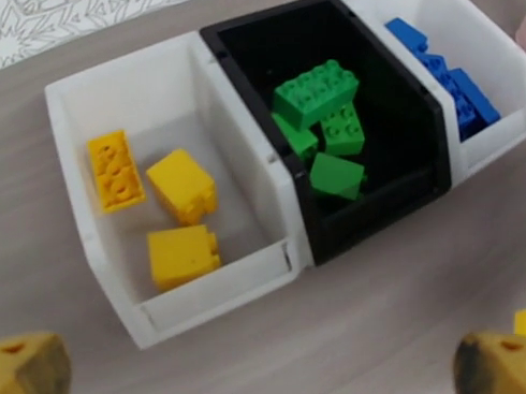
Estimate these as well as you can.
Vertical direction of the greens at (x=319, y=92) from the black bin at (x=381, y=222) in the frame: up
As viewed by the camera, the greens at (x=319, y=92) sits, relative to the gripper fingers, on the right.
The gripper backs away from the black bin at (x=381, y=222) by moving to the left.
